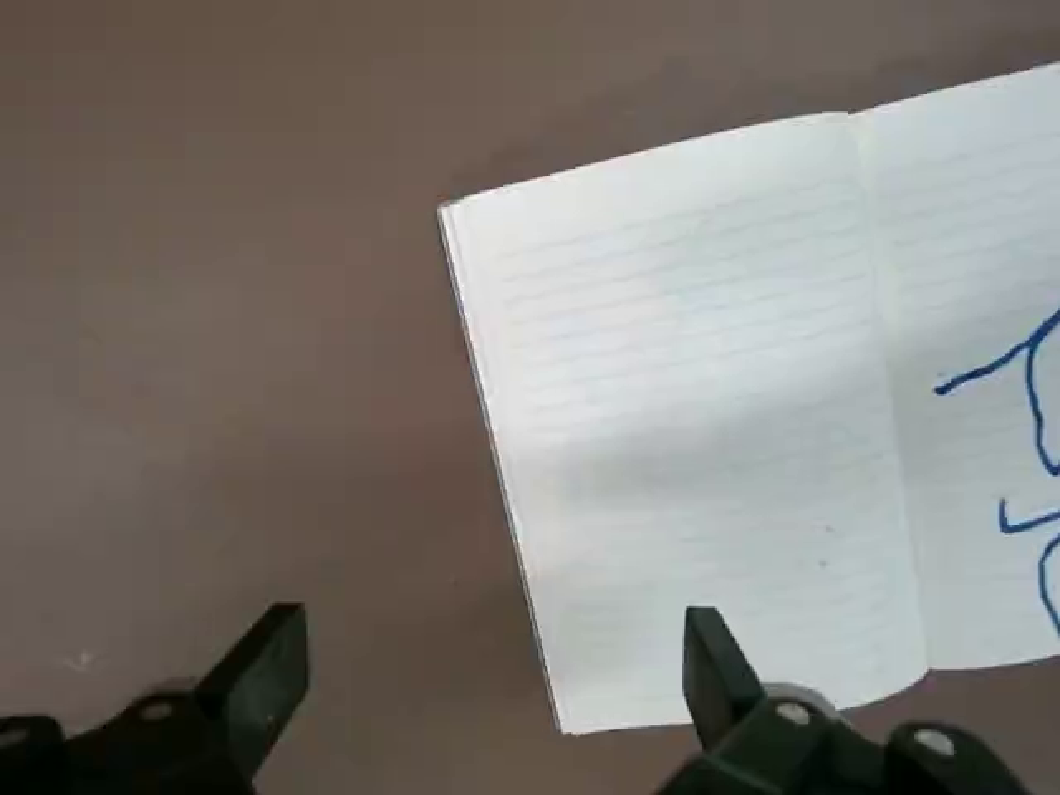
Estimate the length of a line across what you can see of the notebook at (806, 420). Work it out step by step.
True size ≈ 21.9 cm
Edges: (746, 129), (864, 702)
Size in the image = √((864 - 746)² + (702 - 129)²) = 585 px
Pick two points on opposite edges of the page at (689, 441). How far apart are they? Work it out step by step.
True size ≈ 14.3 cm
Edges: (503, 484), (887, 396)
Size in the image = √((887 - 503)² + (484 - 396)²) = 394 px
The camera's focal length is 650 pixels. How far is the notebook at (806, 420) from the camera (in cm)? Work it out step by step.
Distance from the camera = focal length × true size / size in the image = 650 × 21.9 / 585 = 24.3 cm
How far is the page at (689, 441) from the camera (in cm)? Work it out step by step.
Distance from the camera = focal length × true size / size in the image = 650 × 14.3 / 394 = 23.6 cm
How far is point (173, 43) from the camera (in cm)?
22.4
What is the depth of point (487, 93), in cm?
22.2
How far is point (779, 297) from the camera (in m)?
0.223
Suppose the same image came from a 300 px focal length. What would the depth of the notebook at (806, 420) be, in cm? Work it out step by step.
Distance from the camera = focal length × true size / size in the image = 300 × 21.9 / 585 = 11.2 cm
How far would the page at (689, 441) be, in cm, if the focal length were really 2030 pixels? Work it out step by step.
Distance from the camera = focal length × true size / size in the image = 2030 × 14.3 / 394 = 73.7 cm
